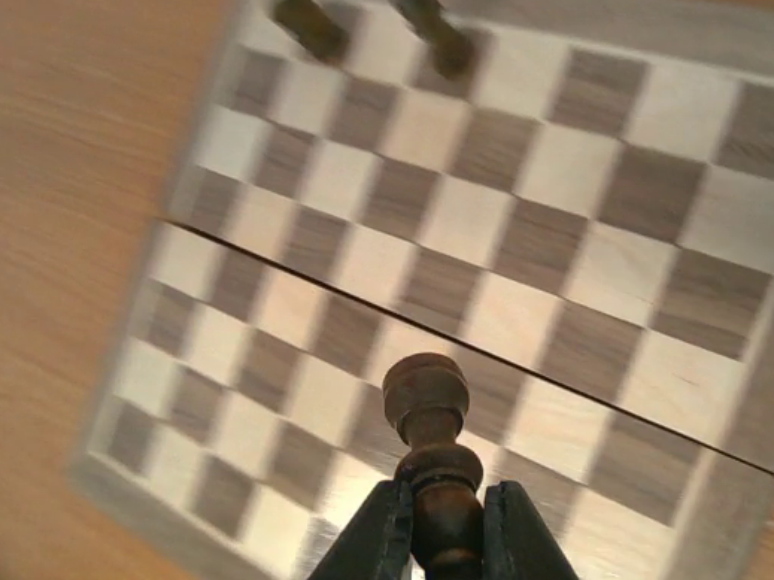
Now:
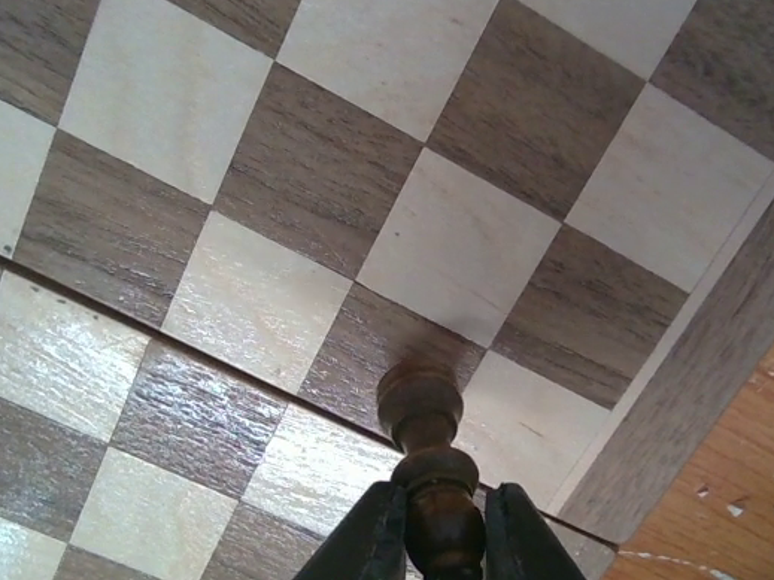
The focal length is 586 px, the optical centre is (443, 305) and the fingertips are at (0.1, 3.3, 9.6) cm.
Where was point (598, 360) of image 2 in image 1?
[721, 326]
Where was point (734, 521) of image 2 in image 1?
out of view
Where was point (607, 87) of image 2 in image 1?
[687, 171]
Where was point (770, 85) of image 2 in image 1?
out of view
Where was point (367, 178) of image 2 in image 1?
[564, 241]
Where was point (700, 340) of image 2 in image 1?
out of view
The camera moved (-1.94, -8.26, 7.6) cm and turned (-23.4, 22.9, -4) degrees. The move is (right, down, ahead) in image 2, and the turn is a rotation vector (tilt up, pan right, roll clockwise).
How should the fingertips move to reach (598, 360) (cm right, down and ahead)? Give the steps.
Match in image 1: (721, 326)
Lens distortion: small
Without the rotation = (721, 326) rotated by (23.4, -22.9, 4) degrees = (481, 95)
Shift in y = 95 − 360 = -265 px
Pixels from centre = 95 − 305 = -210 px
Depth = (focal length × move down − pixels from centre × move ahead) / shift = (586 × (-8.26) − (-210) × 7.6) / (-265) = (-4840.36 − (-1596)) / (-265) = -3244.36 / (-265) = 12.2 cm
Right of the camera = (x − centre x) × depth / focal length = (598 − 443) × 12.2 / 586 = 3.2 cm
Down from the camera = (y − centre y) × depth / focal length = (360 − 305) × 12.2 / 586 = 1.1 cm
Offset = (right, down, depth) − fingertips = (3.2, 1.1, 12.2) − (0.1, 3.3, 9.6) = (3.1, -2.2, 2.6) cm
If I closed now, would that point be between the fingertips? no
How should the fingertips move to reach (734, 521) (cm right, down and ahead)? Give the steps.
Match in image 1: out of view, so can't triangulate
Estimated depth ≈ 16.7 cm
Right of the camera = (x − centre x) × depth / focal length = (734 − 443) × 16.7 / 586 = 8.3 cm
Down from the camera = (y − centre y) × depth / focal length = (521 − 305) × 16.7 / 586 = 6.2 cm
Offset = (right, down, depth) − fingertips = (8.3, 6.2, 16.7) − (0.1, 3.3, 9.6) = (8.2, 2.9, 7.1) cm
If I closed now, would that point be between the fingertips? no
